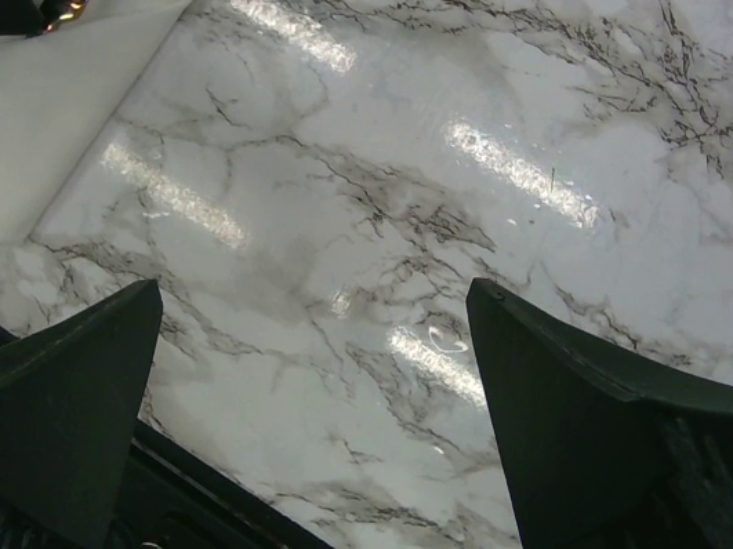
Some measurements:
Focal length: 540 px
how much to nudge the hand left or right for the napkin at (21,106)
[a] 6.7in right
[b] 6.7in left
b
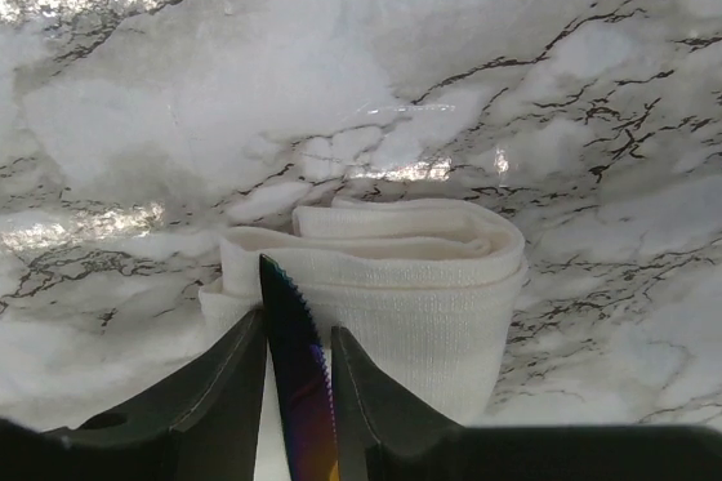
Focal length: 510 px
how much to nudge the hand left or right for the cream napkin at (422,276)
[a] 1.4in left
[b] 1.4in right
b
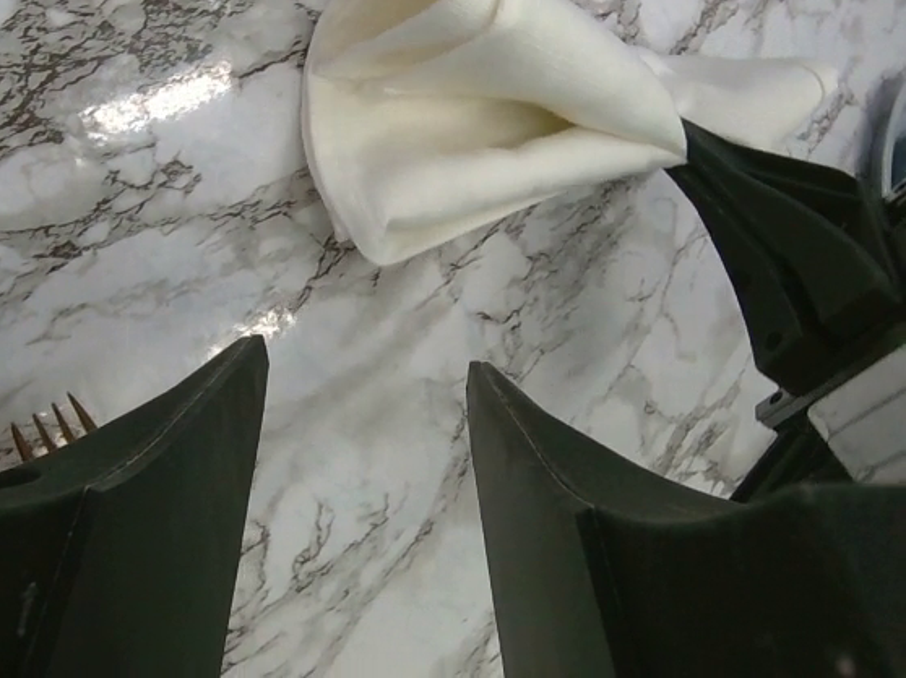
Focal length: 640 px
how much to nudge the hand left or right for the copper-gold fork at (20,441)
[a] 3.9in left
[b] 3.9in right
a
